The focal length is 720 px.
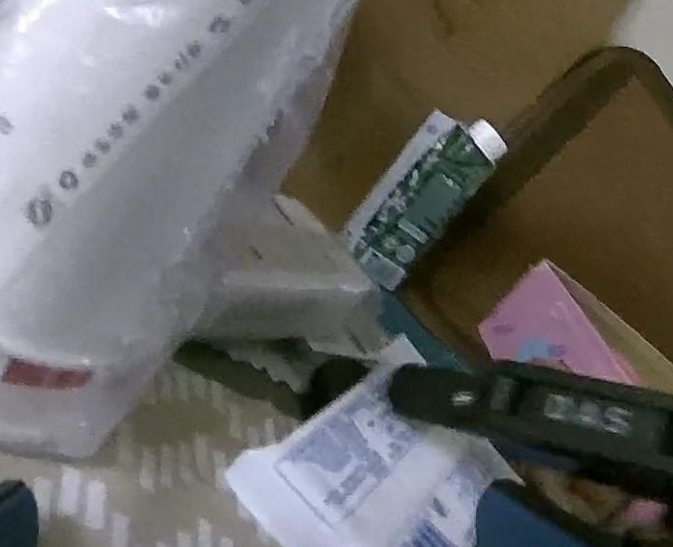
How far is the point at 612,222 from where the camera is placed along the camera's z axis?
552 millimetres

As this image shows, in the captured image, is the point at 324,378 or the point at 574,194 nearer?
the point at 324,378

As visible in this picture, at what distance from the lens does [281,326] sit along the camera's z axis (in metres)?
0.263

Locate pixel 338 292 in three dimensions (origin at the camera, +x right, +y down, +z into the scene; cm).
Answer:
(0.1, 0.7, 27.4)

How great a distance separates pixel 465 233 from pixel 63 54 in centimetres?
44.5

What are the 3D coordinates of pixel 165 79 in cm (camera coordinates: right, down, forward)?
(-3.1, -3.6, 12.7)

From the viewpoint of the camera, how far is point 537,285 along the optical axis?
470 mm

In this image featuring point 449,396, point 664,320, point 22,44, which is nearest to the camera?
point 22,44

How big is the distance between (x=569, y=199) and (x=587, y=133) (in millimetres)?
54

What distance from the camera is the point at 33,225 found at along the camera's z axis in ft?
0.429

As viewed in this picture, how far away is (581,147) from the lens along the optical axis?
522mm

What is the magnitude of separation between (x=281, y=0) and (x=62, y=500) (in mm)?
120

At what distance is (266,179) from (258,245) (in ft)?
0.314

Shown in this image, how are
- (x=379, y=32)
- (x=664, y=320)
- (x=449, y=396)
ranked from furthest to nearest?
(x=664, y=320) → (x=379, y=32) → (x=449, y=396)

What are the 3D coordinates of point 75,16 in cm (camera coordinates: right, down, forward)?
(-4.7, -4.8, 11.9)

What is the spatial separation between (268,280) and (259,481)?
76 millimetres

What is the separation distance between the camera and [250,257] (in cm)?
24.2

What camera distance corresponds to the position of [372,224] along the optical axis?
0.465m

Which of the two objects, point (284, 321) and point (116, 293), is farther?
point (284, 321)

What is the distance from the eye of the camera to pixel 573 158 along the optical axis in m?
0.525

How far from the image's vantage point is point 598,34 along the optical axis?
0.484 m

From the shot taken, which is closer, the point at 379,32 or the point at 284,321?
the point at 284,321

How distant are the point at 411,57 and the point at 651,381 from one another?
13.42 inches
